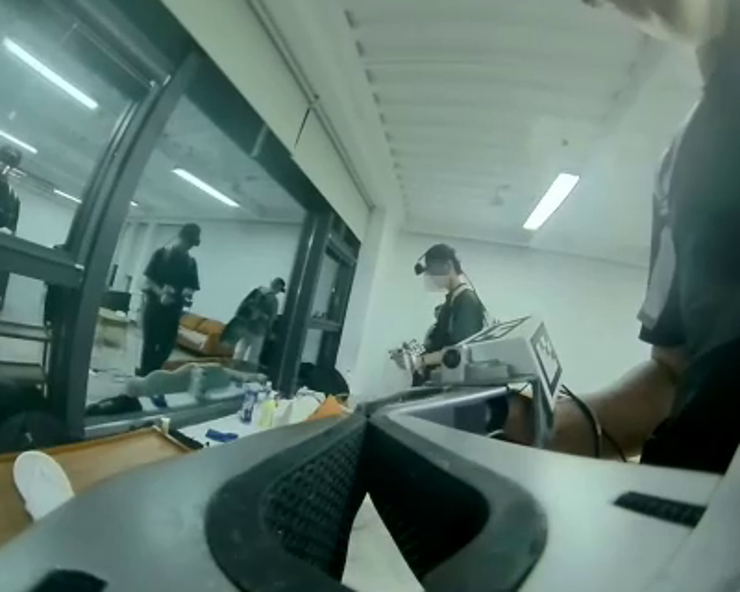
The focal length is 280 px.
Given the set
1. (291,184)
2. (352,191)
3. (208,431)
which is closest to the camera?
(208,431)

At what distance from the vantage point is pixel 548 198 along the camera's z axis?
2.250 meters

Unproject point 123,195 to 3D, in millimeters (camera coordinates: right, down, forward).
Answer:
(-859, -343, 738)

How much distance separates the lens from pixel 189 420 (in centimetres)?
130.1

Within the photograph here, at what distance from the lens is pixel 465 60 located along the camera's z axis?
1476 mm

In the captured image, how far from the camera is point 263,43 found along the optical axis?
1.117 m

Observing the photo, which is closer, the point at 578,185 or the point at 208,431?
the point at 208,431

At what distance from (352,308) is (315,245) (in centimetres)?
101.2

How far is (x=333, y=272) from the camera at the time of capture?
120.88 inches

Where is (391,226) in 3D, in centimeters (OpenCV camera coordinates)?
(29.2, -94.1, 370.2)

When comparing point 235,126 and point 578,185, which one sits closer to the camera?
point 235,126

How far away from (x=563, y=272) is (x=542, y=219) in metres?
1.496

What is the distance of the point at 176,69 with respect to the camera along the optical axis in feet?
2.542

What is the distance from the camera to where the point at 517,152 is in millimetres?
2231

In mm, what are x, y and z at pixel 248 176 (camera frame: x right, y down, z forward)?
(-851, -837, 1763)

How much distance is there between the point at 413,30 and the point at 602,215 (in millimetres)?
2932

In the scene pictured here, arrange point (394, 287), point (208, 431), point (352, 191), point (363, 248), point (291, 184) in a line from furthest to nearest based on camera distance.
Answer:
point (394, 287) → point (363, 248) → point (352, 191) → point (291, 184) → point (208, 431)

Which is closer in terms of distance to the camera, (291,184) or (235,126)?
(235,126)

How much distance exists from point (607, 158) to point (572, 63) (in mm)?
1065

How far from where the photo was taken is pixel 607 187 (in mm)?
2231

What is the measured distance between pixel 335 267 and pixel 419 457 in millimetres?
3043

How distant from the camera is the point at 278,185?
6.812ft

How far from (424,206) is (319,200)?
1866 mm
